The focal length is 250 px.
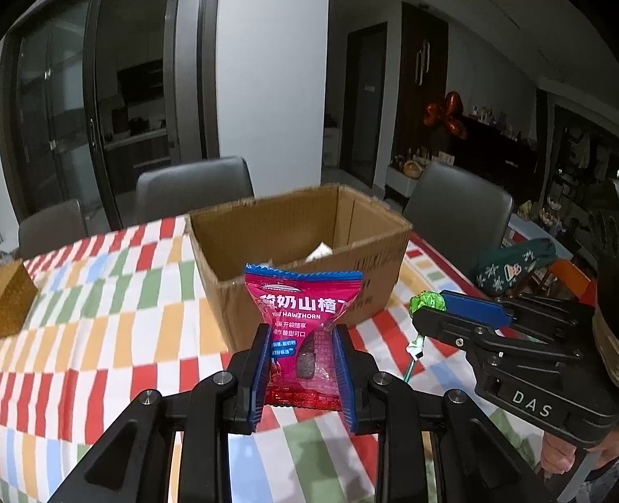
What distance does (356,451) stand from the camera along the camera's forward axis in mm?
197

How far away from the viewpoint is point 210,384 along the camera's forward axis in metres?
0.070

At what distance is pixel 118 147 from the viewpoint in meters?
2.340

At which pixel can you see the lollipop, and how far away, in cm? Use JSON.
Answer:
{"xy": [426, 303], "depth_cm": 14.9}

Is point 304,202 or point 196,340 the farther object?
point 304,202

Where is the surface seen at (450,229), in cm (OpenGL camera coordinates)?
(47.6, 8.1, -75.8)

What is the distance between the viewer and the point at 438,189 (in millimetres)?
789

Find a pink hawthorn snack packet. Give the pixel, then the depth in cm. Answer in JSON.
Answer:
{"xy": [305, 309], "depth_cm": 11.0}

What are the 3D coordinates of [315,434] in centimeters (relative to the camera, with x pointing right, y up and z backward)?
(0.8, -19.1, -21.4)

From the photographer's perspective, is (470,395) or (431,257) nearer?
(470,395)

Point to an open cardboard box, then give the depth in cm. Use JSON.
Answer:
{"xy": [240, 243], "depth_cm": 33.4}

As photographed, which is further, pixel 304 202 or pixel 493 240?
pixel 493 240

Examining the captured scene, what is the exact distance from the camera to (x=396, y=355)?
30.1 centimetres

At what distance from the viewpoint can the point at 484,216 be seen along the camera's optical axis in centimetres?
66.2

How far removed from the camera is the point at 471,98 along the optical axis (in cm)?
219.9

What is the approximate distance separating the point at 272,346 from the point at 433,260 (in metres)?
0.468

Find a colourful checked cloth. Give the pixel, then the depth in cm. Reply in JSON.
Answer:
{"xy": [100, 337], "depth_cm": 27.7}

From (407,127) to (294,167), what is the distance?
1596 mm

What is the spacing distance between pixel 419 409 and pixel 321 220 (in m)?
0.345

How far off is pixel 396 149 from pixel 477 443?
272.4 cm

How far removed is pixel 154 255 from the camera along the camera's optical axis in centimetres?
45.9
